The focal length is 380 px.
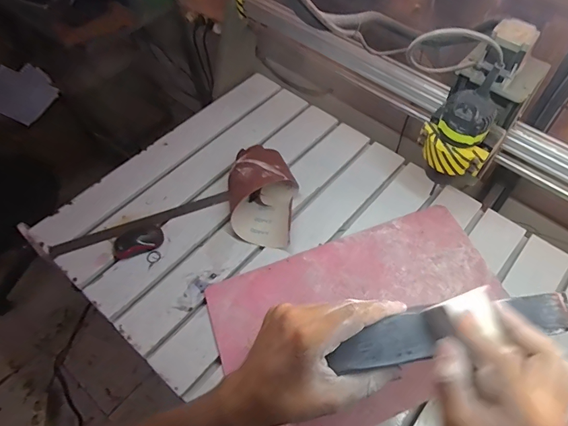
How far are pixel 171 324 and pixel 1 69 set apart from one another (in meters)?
1.55

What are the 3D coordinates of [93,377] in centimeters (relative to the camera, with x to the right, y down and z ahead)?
(-68.3, 59.7, 144.5)

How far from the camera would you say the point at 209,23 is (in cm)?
127.6

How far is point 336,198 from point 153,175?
1.414ft

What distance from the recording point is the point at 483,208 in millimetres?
816

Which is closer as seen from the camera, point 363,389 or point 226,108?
point 363,389

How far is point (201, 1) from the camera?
170.8 cm

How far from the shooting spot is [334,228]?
0.82 m

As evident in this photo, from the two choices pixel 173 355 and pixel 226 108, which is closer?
pixel 173 355

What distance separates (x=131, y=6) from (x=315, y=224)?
3.374 feet

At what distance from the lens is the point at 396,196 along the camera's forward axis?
0.86m

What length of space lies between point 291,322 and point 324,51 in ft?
3.31

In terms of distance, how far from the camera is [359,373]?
291 millimetres

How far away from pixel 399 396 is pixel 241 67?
94.2 cm

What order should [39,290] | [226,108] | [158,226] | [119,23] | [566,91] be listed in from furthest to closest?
[39,290] → [119,23] → [226,108] → [158,226] → [566,91]

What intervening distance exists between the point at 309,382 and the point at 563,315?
24.7 centimetres

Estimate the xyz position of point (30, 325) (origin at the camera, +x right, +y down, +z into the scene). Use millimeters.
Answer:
(-1024, 460, 1653)

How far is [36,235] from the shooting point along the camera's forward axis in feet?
2.85

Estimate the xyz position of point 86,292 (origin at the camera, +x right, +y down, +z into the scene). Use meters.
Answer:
(-0.378, 0.154, 0.774)

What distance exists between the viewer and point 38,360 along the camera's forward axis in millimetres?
1496

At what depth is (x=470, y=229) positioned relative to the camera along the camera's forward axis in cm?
79.3

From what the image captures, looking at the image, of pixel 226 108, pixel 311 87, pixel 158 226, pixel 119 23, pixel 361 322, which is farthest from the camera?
pixel 119 23

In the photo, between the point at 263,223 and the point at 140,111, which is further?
the point at 140,111
